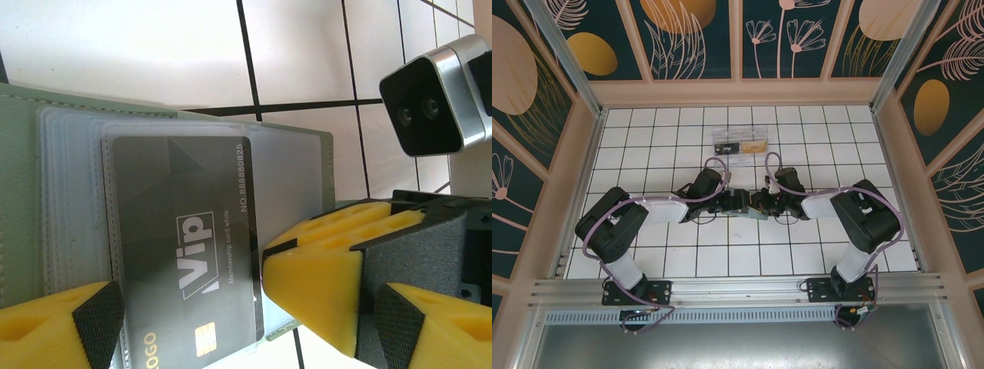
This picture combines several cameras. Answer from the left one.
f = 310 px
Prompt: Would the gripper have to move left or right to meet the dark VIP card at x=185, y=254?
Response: Left

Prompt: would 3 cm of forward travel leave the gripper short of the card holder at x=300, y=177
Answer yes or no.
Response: Yes

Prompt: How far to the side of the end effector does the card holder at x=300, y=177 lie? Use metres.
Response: 0.027 m to the right

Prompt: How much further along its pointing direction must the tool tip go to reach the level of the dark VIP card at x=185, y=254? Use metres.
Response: 0.020 m

